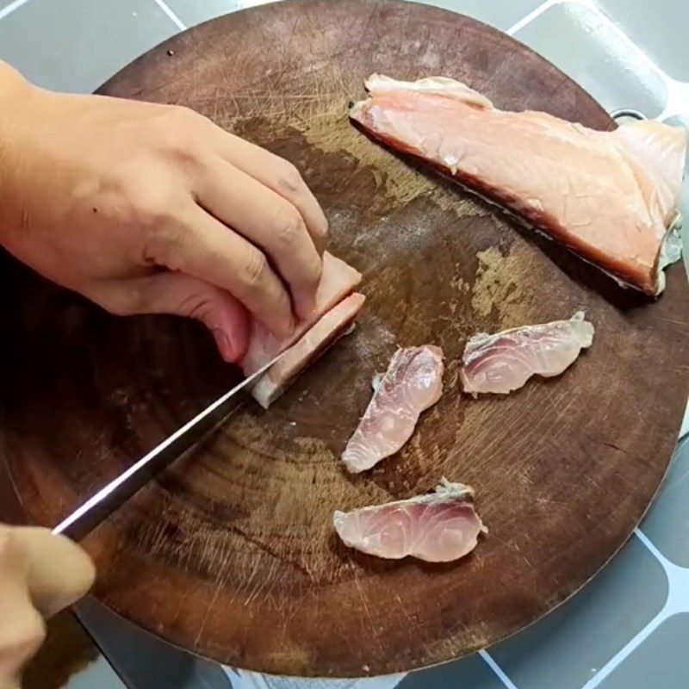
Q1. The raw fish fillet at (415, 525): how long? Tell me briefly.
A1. 0.077 m, roughly.

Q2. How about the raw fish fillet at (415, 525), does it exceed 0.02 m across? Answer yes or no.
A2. Yes

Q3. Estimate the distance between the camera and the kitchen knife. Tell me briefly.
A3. Roughly 0.773 m.

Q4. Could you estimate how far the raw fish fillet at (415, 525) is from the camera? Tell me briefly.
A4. Roughly 0.762 m from the viewpoint.

